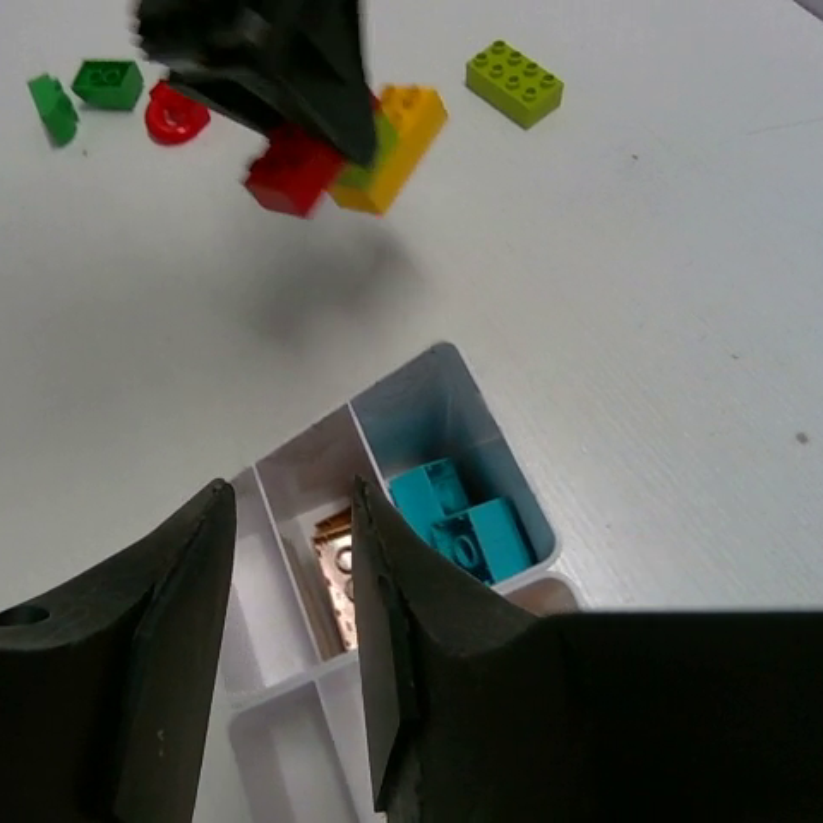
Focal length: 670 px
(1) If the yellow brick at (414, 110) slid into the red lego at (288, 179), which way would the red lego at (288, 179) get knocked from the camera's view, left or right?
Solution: left
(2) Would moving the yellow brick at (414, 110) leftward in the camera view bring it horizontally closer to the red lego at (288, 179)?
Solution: yes
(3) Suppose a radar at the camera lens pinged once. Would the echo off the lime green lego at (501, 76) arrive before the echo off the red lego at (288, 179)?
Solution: no
